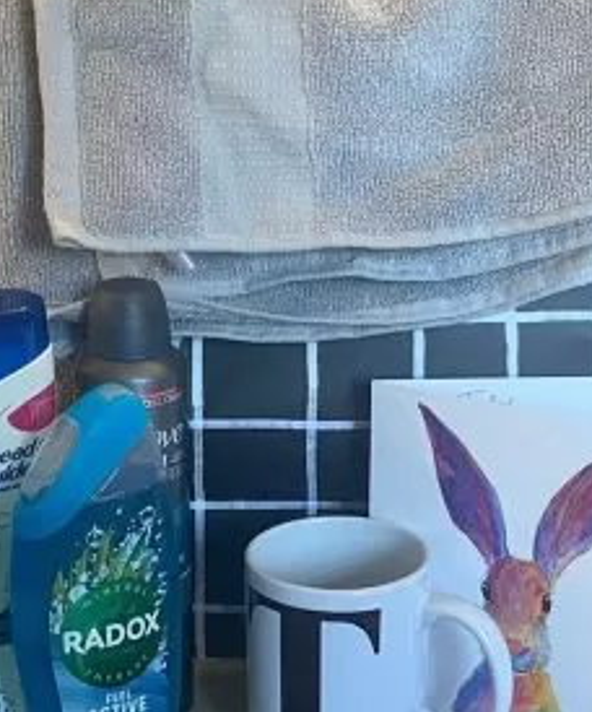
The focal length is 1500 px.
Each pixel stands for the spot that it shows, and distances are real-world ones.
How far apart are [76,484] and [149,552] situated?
46 millimetres

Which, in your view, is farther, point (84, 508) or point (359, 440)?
point (359, 440)

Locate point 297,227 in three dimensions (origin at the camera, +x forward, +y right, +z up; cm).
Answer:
(66, 0, 6)

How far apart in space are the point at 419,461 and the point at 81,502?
0.18 m

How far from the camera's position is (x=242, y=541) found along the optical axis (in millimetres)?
751

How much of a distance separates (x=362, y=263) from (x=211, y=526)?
0.16m

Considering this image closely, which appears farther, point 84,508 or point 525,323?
point 525,323

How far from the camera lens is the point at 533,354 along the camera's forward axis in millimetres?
698

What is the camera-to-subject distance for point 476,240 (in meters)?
0.65

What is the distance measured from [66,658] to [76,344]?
17cm

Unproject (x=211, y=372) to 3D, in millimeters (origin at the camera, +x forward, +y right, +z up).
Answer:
(725, -41, -8)

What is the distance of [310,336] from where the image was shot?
71 centimetres

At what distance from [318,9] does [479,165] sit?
0.09 m

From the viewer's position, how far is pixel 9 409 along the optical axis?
63 centimetres

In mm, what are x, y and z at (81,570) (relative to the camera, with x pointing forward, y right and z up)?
(589, -85, -85)

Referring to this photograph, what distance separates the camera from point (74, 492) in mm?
587

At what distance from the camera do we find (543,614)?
26.7 inches

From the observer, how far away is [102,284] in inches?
25.7

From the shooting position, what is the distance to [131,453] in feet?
1.99

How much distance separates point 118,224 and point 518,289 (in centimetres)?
18
